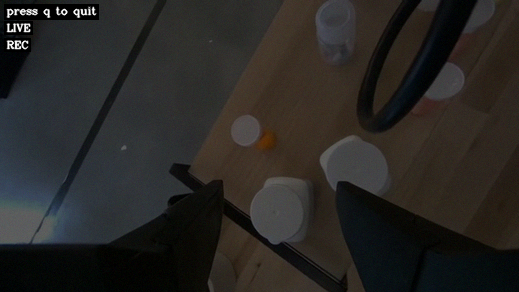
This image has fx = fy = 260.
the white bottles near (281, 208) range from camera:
0.2 m
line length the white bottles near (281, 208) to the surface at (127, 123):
1.7 m
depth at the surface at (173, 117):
1.5 m
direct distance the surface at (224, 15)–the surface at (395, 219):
1.6 m
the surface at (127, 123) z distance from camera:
1.6 m
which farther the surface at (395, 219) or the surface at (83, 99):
the surface at (83, 99)
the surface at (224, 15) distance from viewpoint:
1.5 m
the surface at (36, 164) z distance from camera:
1.8 m
